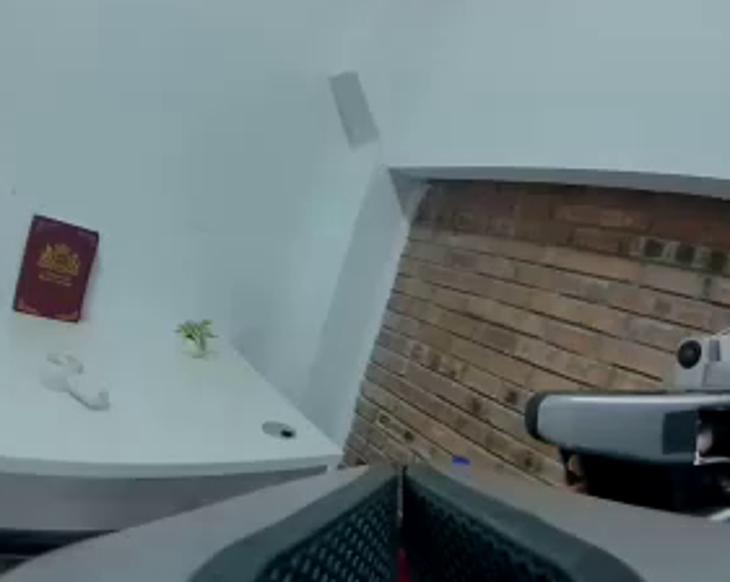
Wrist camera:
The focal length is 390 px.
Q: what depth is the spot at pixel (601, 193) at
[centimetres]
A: 81.4cm
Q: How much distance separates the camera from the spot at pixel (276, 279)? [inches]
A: 46.8in
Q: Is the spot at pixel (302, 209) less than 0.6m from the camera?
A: no
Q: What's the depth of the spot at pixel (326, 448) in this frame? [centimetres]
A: 70.7cm
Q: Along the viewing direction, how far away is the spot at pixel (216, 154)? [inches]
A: 39.2in
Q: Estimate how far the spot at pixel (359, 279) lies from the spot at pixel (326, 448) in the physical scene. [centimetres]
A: 59.8cm
